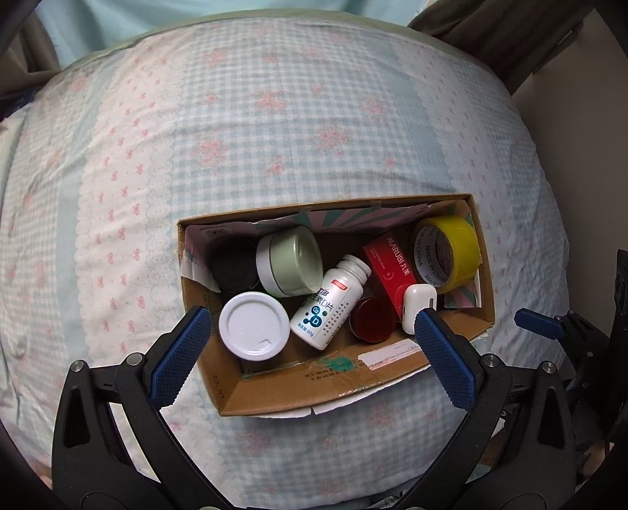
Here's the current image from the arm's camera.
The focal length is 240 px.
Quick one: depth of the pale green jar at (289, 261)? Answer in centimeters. It's about 21.5 centimeters away.
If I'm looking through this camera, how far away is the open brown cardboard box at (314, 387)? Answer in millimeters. I'd say 195 millimeters.
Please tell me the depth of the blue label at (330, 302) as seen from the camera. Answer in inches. Around 9.5 inches.
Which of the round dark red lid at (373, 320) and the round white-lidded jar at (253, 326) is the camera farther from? That's the round dark red lid.
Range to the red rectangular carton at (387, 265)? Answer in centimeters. Roughly 26.7 centimeters from the viewpoint.
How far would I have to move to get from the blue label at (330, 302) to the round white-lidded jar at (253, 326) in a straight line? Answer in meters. I get 0.081 meters.
